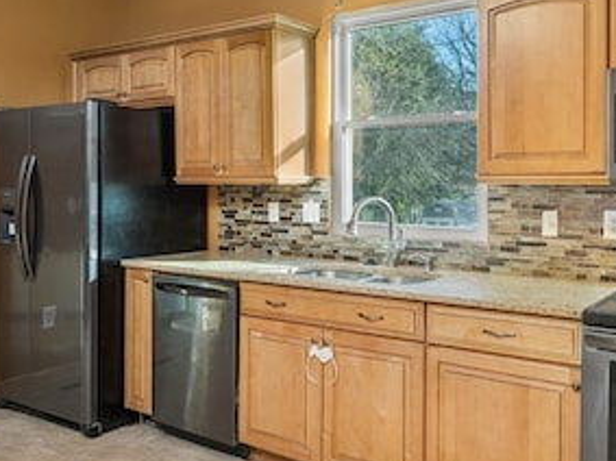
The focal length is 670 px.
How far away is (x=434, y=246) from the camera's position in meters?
3.17

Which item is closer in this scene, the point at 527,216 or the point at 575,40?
the point at 575,40

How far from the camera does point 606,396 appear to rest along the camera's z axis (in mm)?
2013

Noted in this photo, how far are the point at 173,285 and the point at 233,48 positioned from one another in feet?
4.10

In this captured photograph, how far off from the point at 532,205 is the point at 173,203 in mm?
2053

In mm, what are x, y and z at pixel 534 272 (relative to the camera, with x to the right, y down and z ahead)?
(985, 183, 2818)

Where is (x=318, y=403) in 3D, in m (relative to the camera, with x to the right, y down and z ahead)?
(0.06, 0.72, 2.88)

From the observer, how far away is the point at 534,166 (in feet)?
8.14

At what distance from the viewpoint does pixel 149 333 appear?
11.8 feet

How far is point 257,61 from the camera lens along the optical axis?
3410mm

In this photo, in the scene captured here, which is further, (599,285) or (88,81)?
(88,81)

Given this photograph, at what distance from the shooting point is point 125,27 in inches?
182

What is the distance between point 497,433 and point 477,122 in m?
1.25

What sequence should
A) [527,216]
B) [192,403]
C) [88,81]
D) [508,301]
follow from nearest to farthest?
[508,301], [527,216], [192,403], [88,81]

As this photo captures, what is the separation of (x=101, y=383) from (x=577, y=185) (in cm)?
257

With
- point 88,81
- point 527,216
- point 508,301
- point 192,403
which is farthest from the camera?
point 88,81

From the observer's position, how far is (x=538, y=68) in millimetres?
2446

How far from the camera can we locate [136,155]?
146 inches

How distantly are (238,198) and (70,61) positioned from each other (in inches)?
58.3

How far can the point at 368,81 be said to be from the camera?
11.5 feet

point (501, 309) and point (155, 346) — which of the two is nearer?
point (501, 309)

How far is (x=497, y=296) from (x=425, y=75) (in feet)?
4.47

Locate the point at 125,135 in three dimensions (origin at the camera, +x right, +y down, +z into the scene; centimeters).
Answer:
(-95, -51, 365)
